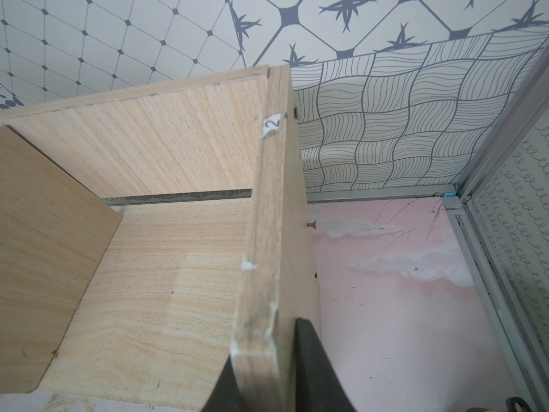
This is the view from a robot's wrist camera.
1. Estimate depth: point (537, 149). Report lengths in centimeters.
Approx. 33.4 cm.
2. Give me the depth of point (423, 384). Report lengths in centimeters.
Approx. 31.8 cm.
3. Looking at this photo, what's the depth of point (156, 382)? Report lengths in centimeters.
Approx. 16.1 cm.
